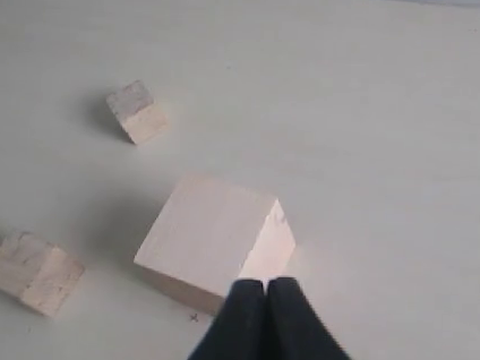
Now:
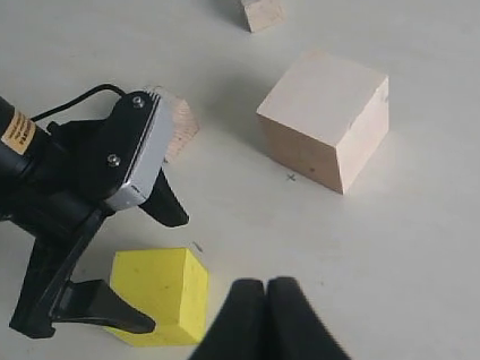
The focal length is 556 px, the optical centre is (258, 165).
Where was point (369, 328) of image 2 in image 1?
out of view
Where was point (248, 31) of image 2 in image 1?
[131, 143]
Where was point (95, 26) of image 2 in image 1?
out of view
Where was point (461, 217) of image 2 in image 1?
[384, 343]
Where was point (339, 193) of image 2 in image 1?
hidden
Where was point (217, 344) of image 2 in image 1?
on the gripper
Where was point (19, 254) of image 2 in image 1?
out of view
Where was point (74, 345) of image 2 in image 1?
out of view
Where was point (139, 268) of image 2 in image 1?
out of view
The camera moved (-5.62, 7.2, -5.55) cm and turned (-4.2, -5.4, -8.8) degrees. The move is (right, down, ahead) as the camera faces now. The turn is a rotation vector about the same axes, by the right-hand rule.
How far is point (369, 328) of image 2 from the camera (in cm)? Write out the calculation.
Same point in image 1: out of view, so can't triangulate
Estimated depth ~ 43.2 cm
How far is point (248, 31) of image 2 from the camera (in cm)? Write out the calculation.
Same point in image 1: (131, 143)
Lens distortion: small
Corrected for the turn = (131, 143) rotated by (4.2, 5.4, 8.8) degrees = (192, 88)
Disparity in y = 88 - 31 = 57 px
Pixels from centre = 88 - 165 = -77 px
Depth = (focal length * move down - pixels from centre * move ahead) / disparity = (556 * 7.2 - (-77) * (-5.55)) / 57 = (4003.2 - 427.35) / 57 = 3575.85 / 57 = 62.7 cm
